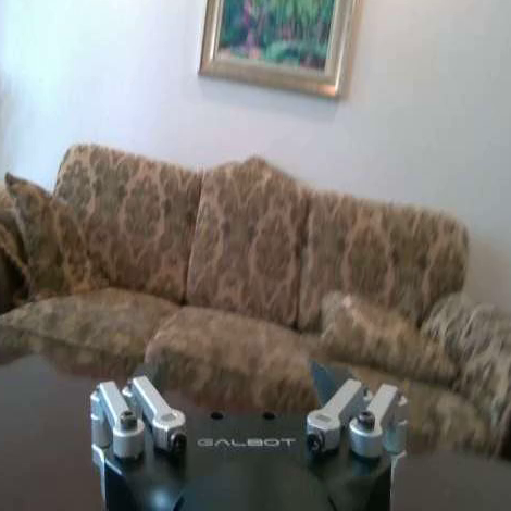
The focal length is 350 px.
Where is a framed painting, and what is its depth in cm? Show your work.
Location: (282, 38)
Endpoints: (206, 21), (348, 43)
Apparent size = √((348 - 206)² + (43 - 21)²) = 144 px
Actual size ≈ 80.7 cm
Distance from the camera = focal length × actual size / apparent size = 350 × 80.7 / 144 = 196.1 cm
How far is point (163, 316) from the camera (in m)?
1.445
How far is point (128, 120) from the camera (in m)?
2.128
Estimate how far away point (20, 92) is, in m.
2.187
